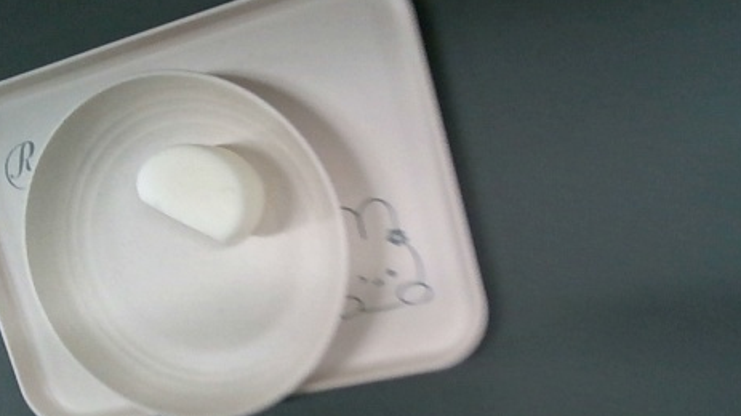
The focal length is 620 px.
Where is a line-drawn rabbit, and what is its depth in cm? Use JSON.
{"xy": [386, 274], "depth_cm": 34.1}
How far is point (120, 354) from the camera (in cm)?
36.9
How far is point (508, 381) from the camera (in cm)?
33.9
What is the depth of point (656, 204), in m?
0.311
